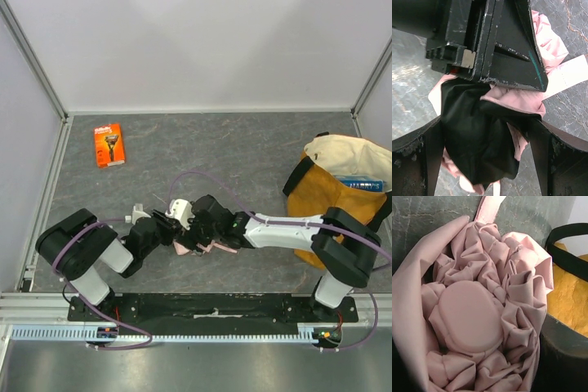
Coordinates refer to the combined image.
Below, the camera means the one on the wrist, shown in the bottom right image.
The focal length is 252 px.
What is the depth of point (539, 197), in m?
0.30
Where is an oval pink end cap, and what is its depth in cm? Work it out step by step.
Location: (468, 316)
Opposite edges: (448, 287), (492, 346)
Size in the image = √((492 − 448)² + (346 − 287)²) = 74 px
Physical size ≈ 2.6 cm
Distance = focal length × physical size ÷ size in the image = 252 × 2.6 ÷ 74 = 8.9 cm
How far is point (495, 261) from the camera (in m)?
0.10
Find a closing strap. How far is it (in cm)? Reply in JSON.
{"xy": [493, 197], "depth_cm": 16.7}
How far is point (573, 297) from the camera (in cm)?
44.8
